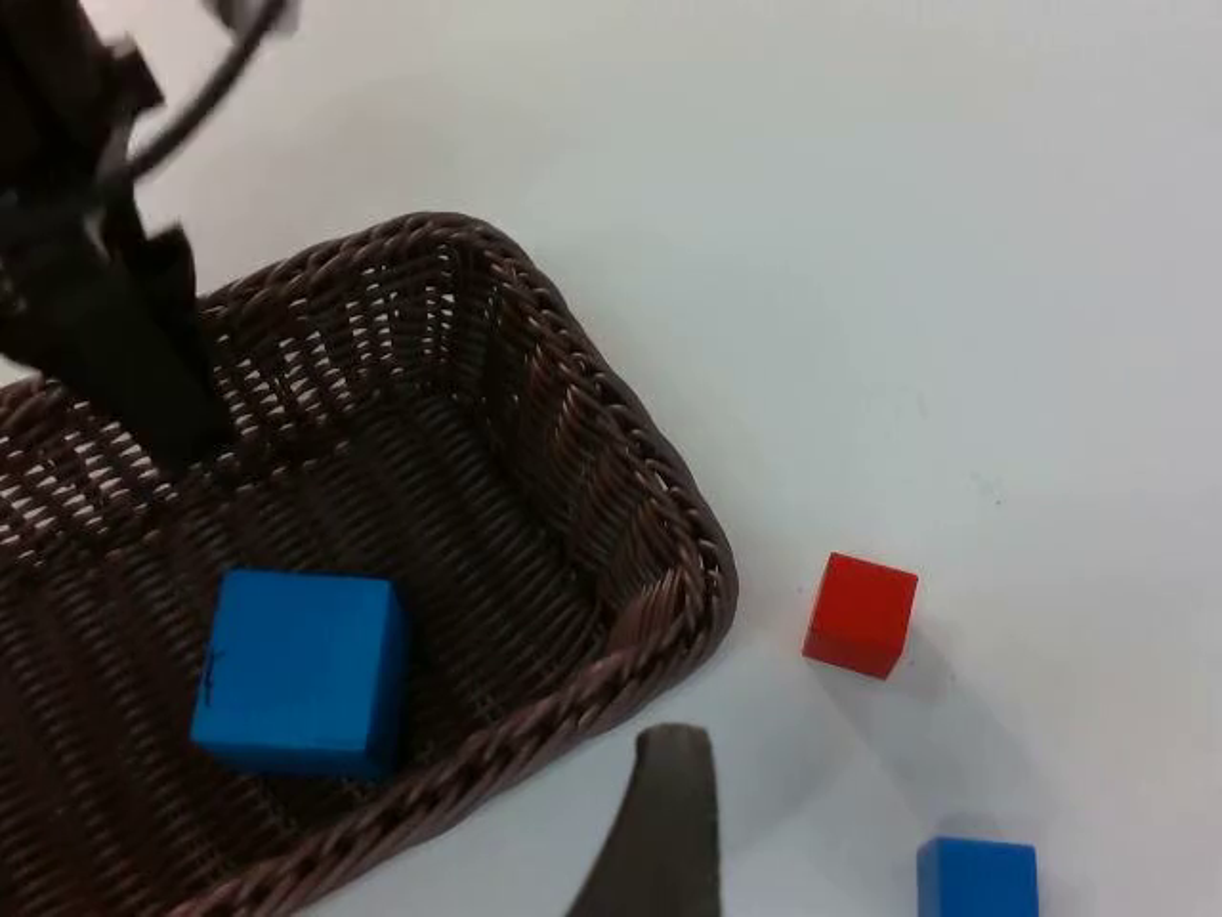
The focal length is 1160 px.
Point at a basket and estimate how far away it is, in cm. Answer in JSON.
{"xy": [443, 440], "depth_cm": 42.7}
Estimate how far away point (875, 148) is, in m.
0.498
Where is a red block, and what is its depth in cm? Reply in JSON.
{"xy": [863, 602], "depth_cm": 37.6}
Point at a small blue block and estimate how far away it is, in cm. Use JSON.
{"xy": [308, 650], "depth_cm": 33.0}
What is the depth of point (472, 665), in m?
0.390
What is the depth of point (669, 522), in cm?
34.7
